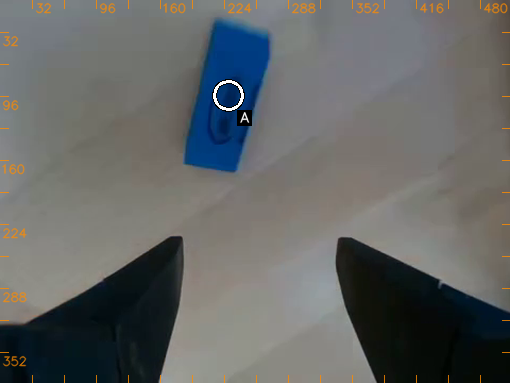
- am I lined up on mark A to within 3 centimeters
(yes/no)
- no
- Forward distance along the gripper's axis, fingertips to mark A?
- 3.1 centimeters
